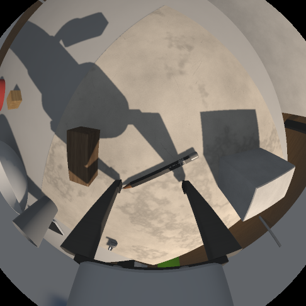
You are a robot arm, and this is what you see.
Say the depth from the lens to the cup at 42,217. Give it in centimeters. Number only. 12.9
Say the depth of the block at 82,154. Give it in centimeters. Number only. 10.6
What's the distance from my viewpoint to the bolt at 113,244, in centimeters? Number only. 19.4
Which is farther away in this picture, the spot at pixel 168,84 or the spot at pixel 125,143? spot at pixel 125,143
